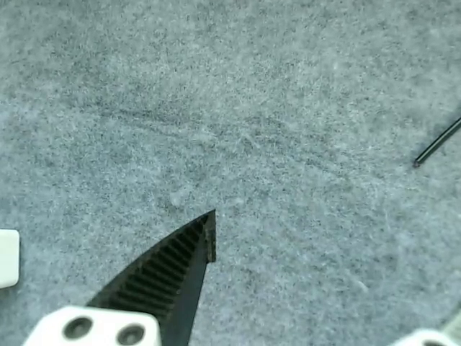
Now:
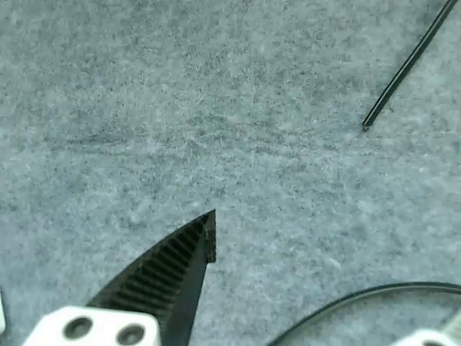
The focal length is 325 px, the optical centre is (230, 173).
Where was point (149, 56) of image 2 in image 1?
[220, 46]
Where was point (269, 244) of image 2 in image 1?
[302, 254]
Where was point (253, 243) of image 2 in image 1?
[286, 250]
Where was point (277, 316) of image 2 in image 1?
[295, 325]
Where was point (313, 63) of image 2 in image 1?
[379, 91]
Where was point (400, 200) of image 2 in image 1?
[435, 240]
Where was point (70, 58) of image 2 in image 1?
[139, 28]
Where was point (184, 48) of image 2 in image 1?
[256, 47]
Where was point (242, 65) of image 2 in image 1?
[310, 77]
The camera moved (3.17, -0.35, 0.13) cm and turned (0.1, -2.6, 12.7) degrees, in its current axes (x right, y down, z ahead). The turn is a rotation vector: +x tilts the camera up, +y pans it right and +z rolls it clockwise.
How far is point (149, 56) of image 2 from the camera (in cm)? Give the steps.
Match in image 1: (220, 46)
Lens distortion: small
With the camera's turn undone = (220, 46) rotated by (-0.1, 2.6, -12.7) degrees = (207, 51)
Shift in x = 207 - 149 = 58 px
Pixels from centre = 207 - 230 = -23 px
Depth = (focal length * move right - pixels from centre * move ahead) / shift = (325 * 3.17 - (-23) * 0.13) / 58 = (1030.25 - (-2.99)) / 58 = 1033.24 / 58 = 17.8 cm
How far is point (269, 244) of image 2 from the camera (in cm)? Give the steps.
Match in image 1: (302, 254)
Lens distortion: small
With the camera's turn undone = (302, 254) rotated by (-0.1, 2.6, -12.7) degrees = (334, 236)
Shift in x = 334 - 269 = 65 px
Pixels from centre = 334 - 230 = 104 px
Depth = (focal length * move right - pixels from centre * move ahead) / shift = (325 * 3.17 - 104 * 0.13) / 65 = (1030.25 - 13.52) / 65 = 1016.73 / 65 = 15.6 cm
